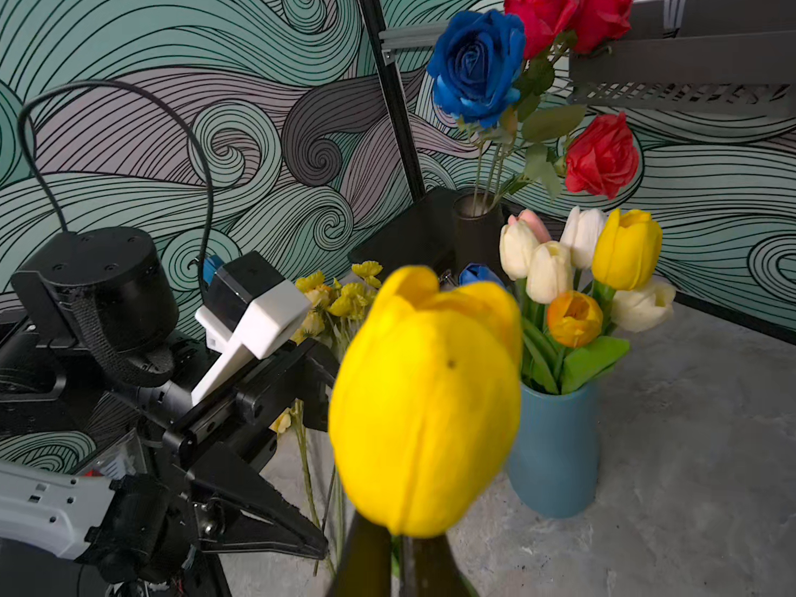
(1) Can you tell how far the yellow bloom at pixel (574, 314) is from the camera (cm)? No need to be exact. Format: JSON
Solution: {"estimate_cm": 23}
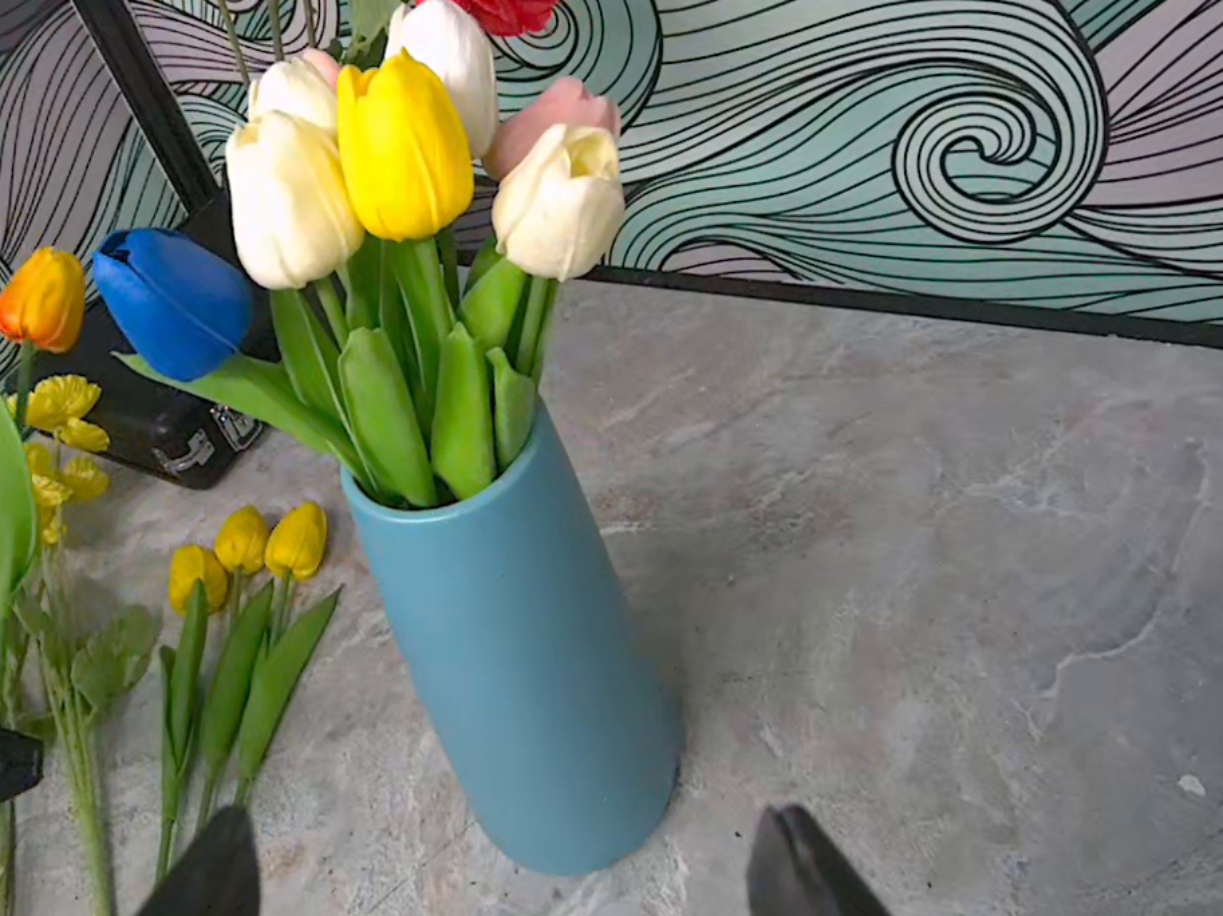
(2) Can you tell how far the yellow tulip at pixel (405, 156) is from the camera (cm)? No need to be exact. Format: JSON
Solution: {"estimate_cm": 23}
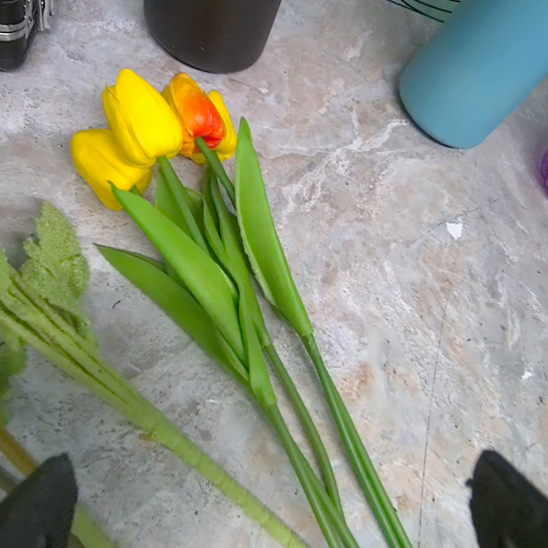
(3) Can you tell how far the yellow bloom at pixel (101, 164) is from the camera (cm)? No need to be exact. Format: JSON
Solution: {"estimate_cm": 23}
